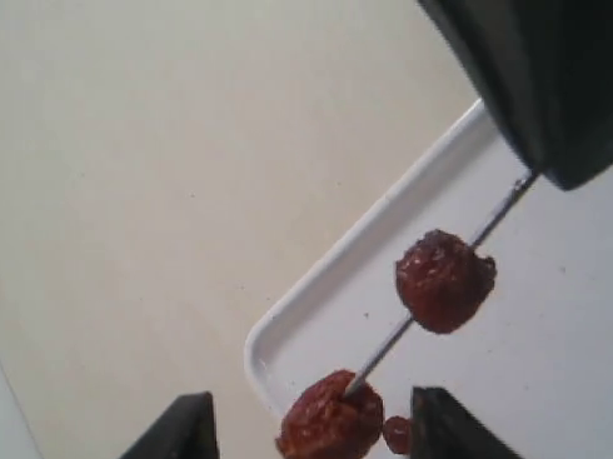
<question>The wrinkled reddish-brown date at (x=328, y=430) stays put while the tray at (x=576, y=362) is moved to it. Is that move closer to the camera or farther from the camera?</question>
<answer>closer</answer>
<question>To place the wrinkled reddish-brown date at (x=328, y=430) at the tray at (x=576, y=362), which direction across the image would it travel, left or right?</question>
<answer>right</answer>
